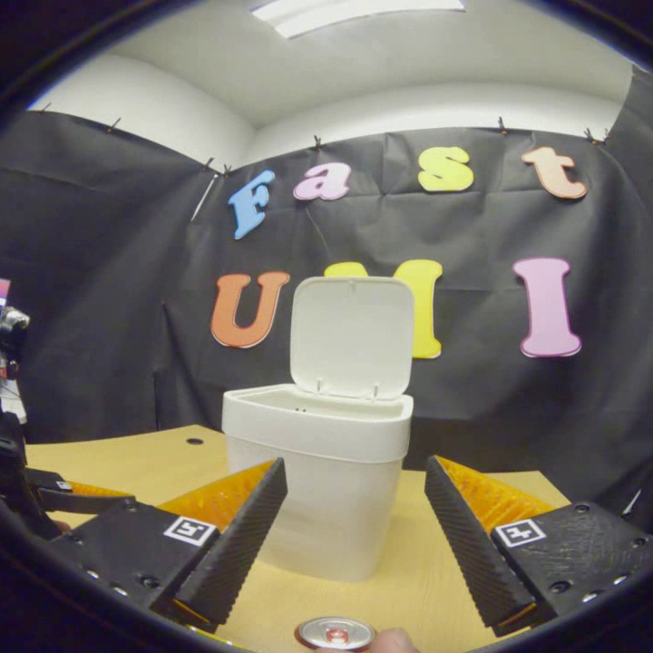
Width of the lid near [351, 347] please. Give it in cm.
19.1 cm

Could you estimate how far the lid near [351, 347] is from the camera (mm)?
435 mm

